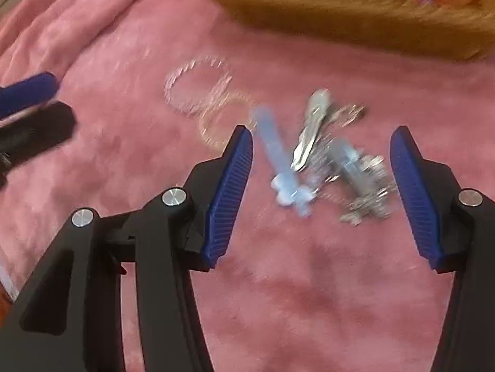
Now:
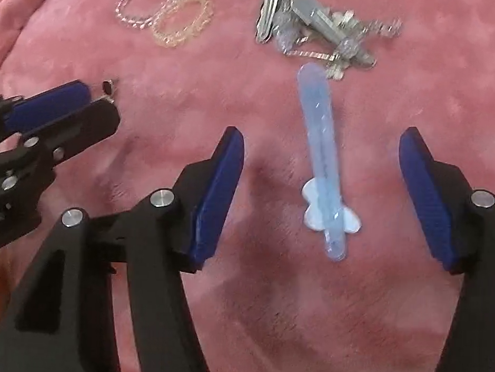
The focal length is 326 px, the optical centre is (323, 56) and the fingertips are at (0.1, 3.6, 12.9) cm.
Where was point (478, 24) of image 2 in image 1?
[490, 183]
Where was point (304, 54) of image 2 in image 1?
[330, 197]
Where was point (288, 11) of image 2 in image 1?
[323, 148]
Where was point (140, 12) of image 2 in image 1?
[188, 97]
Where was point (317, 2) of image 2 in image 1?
[350, 145]
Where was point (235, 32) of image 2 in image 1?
[273, 153]
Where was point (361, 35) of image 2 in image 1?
[382, 187]
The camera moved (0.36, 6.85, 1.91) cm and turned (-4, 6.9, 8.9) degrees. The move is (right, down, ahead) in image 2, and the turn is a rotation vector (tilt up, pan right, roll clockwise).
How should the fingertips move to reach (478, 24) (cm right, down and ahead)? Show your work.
Match in image 1: (490, 183)
Lens distortion: too large to triangulate
Depth ≈ 16.5 cm
Right of the camera ≈ 8.5 cm
Down from the camera ≈ -1.8 cm
Offset = (right, down, depth) - fingertips = (8.5, -1.8, 16.5) - (0.1, 3.6, 12.9) = (8.4, -5.4, 3.6) cm
Between the fingers? no
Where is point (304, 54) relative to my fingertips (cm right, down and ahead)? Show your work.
Match in image 1: (330, 197)
Lens distortion: too large to triangulate
Depth ≈ 16.3 cm
Right of the camera = (x - centre x) × depth / focal length = (304 - 323) × 16.3 / 326 = -0.9 cm
Down from the camera = (y - centre y) × depth / focal length = (54 - 56) × 16.3 / 326 = -0.1 cm
Offset = (right, down, depth) - fingertips = (-0.9, -0.1, 16.3) - (0.1, 3.6, 12.9) = (-1.0, -3.7, 3.4) cm
Between the fingers? no
